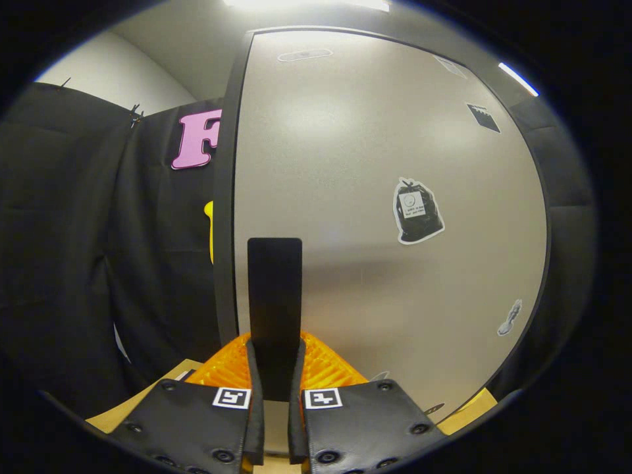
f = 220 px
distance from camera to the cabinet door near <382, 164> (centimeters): 16
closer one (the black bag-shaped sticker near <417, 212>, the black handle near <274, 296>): black handle
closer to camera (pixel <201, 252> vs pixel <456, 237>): pixel <456, 237>
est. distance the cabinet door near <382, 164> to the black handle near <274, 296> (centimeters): 14
